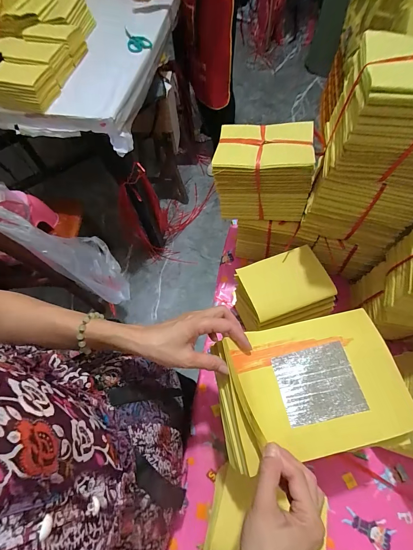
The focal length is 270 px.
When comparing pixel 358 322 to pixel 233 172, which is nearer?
pixel 358 322

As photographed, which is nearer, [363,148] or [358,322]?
[363,148]

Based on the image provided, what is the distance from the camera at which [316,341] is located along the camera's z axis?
385 mm

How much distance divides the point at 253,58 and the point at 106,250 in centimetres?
195.9

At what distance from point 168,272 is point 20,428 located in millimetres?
1367

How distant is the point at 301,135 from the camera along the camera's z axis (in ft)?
1.570

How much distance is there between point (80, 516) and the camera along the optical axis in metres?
0.214

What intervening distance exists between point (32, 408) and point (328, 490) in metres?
0.529

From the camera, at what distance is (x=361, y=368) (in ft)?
1.221

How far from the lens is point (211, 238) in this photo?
1603 millimetres

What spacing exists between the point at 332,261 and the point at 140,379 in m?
0.462

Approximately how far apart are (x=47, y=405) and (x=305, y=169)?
445 millimetres

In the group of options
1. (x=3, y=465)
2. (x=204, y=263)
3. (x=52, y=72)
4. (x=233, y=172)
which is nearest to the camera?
(x=3, y=465)

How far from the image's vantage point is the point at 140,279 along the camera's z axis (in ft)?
4.997

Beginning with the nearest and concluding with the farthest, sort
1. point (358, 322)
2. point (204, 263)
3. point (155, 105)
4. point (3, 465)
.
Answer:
point (3, 465) < point (358, 322) < point (155, 105) < point (204, 263)

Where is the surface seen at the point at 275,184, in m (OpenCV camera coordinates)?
(0.118, -0.155, 0.471)

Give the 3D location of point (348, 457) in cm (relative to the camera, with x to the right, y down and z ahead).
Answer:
(25.9, 33.5, 50.3)

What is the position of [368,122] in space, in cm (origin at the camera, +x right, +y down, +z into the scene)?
(19.3, -18.2, 32.8)

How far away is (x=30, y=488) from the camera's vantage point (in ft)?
0.565

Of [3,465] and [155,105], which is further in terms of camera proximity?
[155,105]

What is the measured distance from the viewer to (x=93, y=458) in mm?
236

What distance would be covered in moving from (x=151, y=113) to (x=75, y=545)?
4.594ft

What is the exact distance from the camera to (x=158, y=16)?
1.092 m
